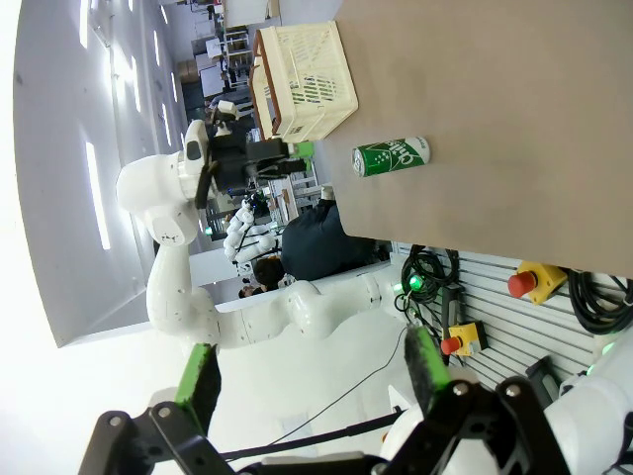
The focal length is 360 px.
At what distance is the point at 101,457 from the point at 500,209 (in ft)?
1.672

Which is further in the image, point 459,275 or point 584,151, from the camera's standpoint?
point 459,275

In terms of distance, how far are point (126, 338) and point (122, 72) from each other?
4.002 metres

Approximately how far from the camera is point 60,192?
2.370m

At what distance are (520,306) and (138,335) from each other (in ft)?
6.651

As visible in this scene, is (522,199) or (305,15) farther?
(305,15)

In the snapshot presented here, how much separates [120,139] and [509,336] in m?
4.685

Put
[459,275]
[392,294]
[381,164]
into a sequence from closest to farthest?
[381,164] < [459,275] < [392,294]

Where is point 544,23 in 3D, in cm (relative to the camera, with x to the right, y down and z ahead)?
(24.7, -24.0, 27.1)

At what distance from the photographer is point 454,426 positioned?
0.083 m

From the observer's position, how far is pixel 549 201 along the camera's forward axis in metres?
0.360

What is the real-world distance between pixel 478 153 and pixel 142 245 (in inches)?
181.04

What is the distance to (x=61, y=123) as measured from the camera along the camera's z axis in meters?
2.446

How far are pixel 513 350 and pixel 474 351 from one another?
0.111 meters

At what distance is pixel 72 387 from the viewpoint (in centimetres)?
190.4

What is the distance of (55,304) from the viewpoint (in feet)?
6.632

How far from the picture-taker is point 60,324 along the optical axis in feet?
6.656

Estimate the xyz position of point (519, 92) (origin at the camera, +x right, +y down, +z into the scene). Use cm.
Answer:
(24.6, -18.5, 35.2)

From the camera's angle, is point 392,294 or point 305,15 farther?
point 305,15

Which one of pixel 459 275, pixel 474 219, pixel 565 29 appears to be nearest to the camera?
pixel 565 29

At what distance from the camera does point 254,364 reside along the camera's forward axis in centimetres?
182.4

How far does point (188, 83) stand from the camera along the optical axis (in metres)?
5.805

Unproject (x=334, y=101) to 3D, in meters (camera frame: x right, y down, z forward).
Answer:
(0.046, -0.349, 0.813)
